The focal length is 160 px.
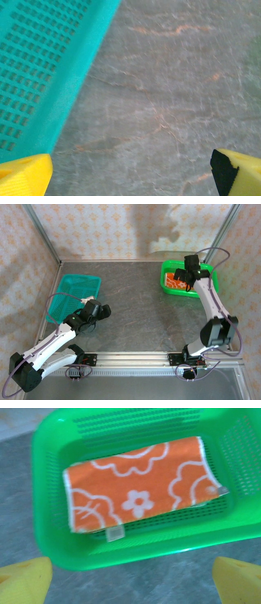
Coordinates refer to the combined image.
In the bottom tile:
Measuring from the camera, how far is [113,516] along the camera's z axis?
0.26 m

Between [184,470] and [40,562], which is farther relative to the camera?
[184,470]

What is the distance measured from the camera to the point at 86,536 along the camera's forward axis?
0.985ft

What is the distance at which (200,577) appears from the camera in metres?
0.29

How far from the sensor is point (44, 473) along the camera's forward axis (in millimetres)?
248

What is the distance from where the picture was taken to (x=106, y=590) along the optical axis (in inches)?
11.35

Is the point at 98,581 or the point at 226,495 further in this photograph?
the point at 226,495

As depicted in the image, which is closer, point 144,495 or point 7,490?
point 144,495

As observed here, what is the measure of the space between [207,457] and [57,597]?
403mm

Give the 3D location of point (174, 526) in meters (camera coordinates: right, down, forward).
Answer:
(0.081, 0.041, 0.306)

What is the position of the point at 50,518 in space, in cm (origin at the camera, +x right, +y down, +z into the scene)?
(-12.2, 2.1, 23.9)

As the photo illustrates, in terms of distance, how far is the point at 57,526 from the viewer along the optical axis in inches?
9.65

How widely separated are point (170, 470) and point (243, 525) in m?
0.14

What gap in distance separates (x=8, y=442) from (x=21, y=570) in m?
0.42

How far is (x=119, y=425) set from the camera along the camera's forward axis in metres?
0.30

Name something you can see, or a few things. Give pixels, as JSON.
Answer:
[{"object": "green plastic mesh basket", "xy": [41, 510]}]

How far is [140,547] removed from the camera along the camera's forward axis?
0.21 metres

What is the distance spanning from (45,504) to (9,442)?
0.836 feet
